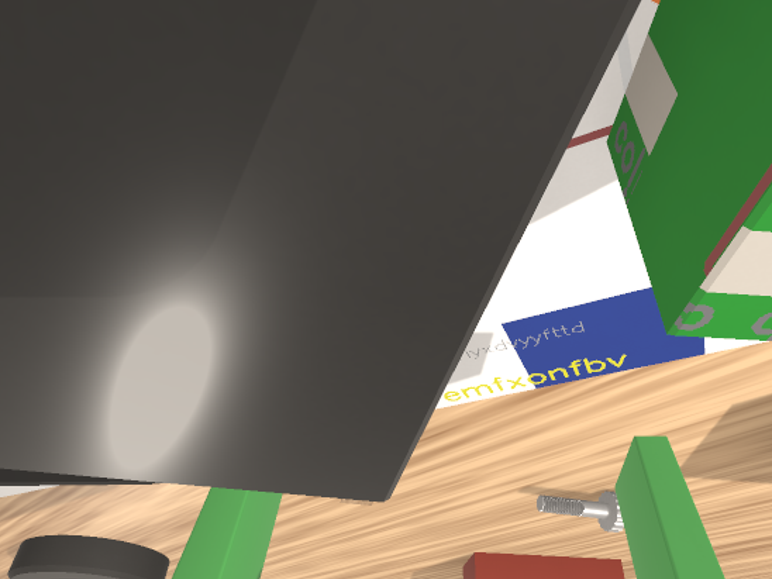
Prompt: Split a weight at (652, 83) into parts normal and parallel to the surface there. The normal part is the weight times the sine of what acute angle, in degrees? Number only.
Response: 0

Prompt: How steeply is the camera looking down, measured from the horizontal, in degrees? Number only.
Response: 41

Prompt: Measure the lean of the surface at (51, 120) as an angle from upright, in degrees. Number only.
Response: 90

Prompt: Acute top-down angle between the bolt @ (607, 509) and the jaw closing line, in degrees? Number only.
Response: 18

